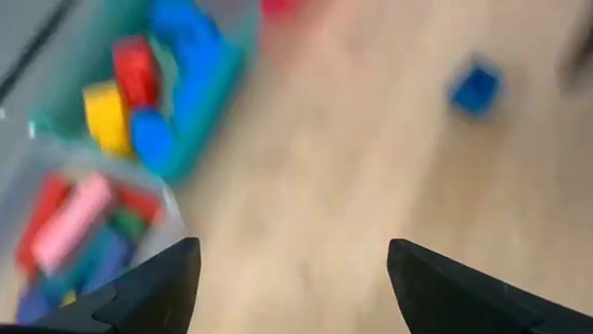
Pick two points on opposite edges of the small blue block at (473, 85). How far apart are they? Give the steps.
Physical span ≈ 3.4 cm
Edges: (461, 75), (494, 103)
Span in pixels = √((494 - 461)² + (103 - 75)²) = 43 px
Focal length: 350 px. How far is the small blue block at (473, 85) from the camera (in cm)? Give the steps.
Depth = focal length × physical span / span in pixels = 350 × 3.4 / 43 = 27.7 cm
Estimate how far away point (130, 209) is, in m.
0.27
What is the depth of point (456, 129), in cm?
29.4
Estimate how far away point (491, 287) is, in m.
0.07
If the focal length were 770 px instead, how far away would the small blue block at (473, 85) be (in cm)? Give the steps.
Depth = focal length × physical span / span in pixels = 770 × 3.4 / 43 = 60.9 cm
